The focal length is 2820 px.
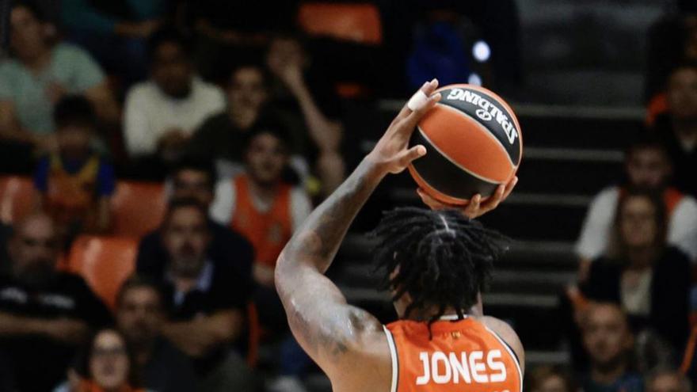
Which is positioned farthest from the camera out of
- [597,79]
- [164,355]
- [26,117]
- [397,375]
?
[597,79]

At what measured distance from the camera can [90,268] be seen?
17734 millimetres

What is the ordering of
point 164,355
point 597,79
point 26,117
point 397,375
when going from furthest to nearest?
point 597,79
point 26,117
point 164,355
point 397,375

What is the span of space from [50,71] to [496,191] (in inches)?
466

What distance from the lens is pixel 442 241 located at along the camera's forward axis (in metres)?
7.77

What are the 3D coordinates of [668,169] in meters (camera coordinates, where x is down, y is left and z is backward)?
(-0.17, -2.05, -18.03)

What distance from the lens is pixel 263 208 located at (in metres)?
18.4

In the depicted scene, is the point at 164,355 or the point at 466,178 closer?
the point at 466,178

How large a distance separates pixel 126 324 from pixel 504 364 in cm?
849

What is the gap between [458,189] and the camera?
823 cm

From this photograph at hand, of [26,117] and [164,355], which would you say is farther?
[26,117]

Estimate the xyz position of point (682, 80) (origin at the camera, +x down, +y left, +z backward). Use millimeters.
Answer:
(-764, -2205, -18609)

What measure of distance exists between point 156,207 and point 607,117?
13.4 feet

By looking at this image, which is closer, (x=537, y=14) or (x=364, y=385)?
(x=364, y=385)

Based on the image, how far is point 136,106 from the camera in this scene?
63.7 feet

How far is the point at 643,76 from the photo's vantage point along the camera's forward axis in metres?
23.8

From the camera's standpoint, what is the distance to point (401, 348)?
7.79 m

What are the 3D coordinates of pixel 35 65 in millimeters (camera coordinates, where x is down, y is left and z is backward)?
(-917, 2197, -19766)

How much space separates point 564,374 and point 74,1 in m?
6.48

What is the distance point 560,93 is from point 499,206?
13.4 ft

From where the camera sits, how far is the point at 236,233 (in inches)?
695

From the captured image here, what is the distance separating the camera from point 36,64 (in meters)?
19.8

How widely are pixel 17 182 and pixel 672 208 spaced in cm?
435
